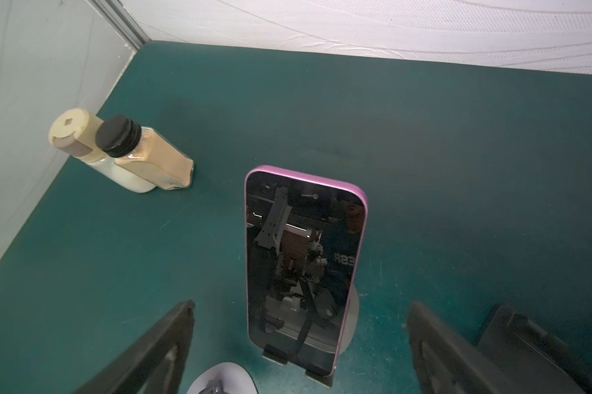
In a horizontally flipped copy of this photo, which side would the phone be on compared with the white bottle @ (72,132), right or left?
left
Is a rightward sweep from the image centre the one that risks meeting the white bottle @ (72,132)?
no
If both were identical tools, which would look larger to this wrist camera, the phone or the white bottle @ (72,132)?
the phone
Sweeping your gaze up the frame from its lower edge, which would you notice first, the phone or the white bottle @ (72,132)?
the phone
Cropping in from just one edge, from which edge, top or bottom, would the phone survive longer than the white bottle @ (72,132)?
top
